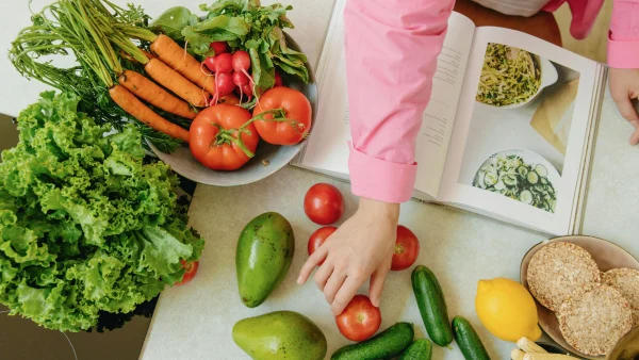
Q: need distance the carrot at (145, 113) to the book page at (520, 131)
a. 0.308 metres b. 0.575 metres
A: b
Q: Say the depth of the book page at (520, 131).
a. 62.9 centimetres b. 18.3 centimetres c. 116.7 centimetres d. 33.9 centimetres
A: c
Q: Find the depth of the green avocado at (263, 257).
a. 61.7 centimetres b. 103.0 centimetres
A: b
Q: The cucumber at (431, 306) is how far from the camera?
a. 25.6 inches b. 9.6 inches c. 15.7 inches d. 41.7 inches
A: d
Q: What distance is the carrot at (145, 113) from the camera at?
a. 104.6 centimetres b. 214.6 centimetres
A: a
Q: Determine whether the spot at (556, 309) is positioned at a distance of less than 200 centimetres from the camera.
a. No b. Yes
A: b
